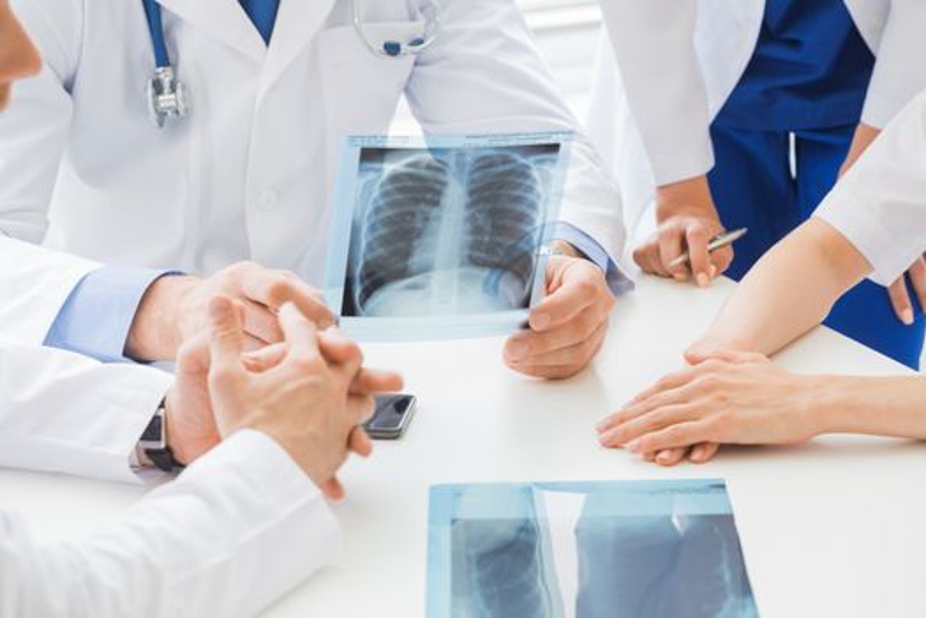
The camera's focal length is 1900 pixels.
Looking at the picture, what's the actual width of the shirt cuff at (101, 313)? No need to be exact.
A grasp on the shirt cuff at (101, 313) requires a jaw opening of about 8 cm.
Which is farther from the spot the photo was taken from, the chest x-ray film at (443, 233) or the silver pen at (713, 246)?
Of the chest x-ray film at (443, 233) and the silver pen at (713, 246), the camera is farther from the silver pen.
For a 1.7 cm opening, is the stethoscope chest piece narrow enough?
Nope.
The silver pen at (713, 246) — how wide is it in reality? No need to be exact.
Edge to edge, the silver pen at (713, 246) spans 1 cm.
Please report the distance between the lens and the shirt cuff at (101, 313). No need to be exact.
Along the camera's viewing axis, the shirt cuff at (101, 313) is 163 cm out.
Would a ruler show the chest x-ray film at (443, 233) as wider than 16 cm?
Yep.
